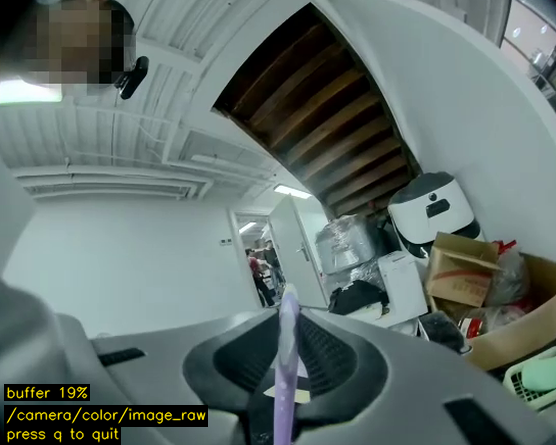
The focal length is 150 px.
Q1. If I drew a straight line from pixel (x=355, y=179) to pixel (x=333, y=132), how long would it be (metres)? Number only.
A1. 0.7

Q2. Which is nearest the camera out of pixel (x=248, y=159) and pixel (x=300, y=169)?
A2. pixel (x=300, y=169)

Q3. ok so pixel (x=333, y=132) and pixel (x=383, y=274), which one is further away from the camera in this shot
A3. pixel (x=333, y=132)

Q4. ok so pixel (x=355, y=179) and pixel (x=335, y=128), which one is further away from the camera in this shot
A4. pixel (x=355, y=179)

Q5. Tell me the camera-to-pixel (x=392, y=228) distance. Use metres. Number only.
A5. 1.5

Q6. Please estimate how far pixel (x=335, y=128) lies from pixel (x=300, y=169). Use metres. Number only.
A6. 0.7

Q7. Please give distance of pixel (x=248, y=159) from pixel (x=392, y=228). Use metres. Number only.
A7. 2.3

